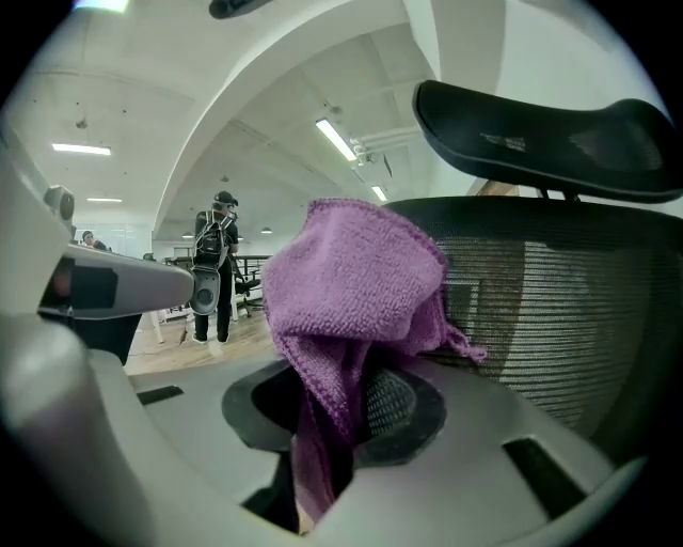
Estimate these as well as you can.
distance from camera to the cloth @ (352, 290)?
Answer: 6 centimetres
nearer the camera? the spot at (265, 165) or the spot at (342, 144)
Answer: the spot at (342, 144)
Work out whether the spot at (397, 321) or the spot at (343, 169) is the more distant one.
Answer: the spot at (343, 169)
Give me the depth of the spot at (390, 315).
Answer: 6 centimetres
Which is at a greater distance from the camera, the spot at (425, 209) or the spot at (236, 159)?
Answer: the spot at (236, 159)
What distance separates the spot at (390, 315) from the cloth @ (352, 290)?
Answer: 2 centimetres
